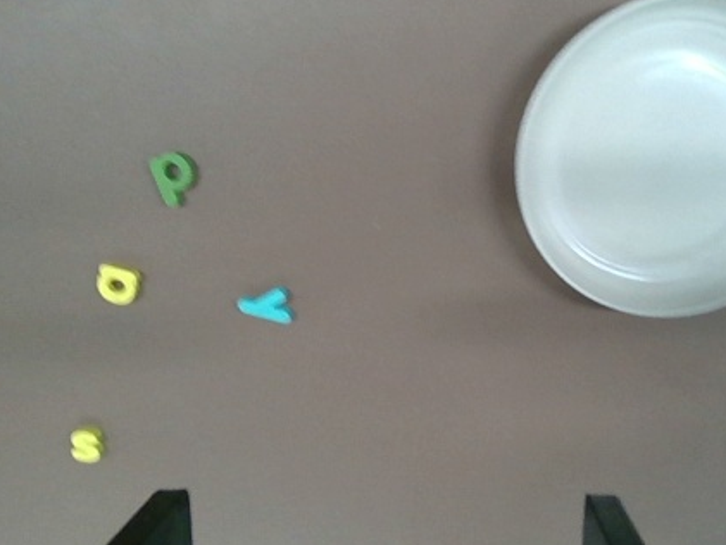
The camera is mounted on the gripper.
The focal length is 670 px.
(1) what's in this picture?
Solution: a few small colorful letters and a pale round dish sit on a plain grayish-brown surface, with two dark gripper tips at the bottom edge.
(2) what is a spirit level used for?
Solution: it's used to check whether a surface is perfectly horizontal or vertical.
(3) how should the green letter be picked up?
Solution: close the fingers gently on the sides of its straight stem and lift it straight up.
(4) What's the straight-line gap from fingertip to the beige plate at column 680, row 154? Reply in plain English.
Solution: From the fingertips, the distance to the beige plate at column 680, row 154 comes to 13.1 inches.
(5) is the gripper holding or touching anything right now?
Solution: no, nothing
